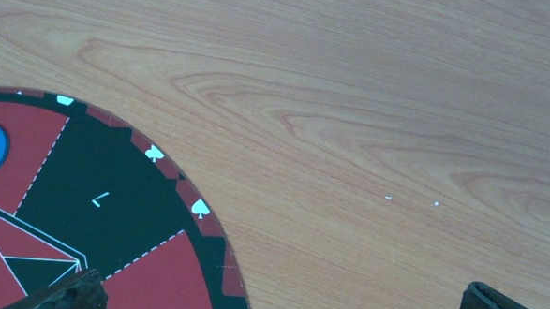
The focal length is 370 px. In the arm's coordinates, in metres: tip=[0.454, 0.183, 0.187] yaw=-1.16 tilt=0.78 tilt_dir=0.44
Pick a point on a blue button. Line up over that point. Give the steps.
Blue button: pixel (0, 144)
Going straight down, the gripper lands at: (294, 284)
Offset right in the image ≈ -0.237 m
Offset up in the image ≈ 0.109 m
Image right, in the arm's axes = (cos(yaw), sin(yaw)) = (cos(-1.16), sin(-1.16)) = (0.399, -0.917)
Image up, in the arm's axes = (-sin(yaw), cos(yaw)) = (0.917, 0.399)
Move = offset right × image right + offset up × image up = -0.237 × (0.399, -0.917) + 0.109 × (0.917, 0.399) = (0.005, 0.261) m
Goal = tip + move = (0.454, 0.183) + (0.005, 0.261) = (0.459, 0.444) m
Length of the move = √(0.005² + 0.261²) = 0.261 m
Lined up before moving (within 0.02 m)? 0.261 ≥ 0.02, so no
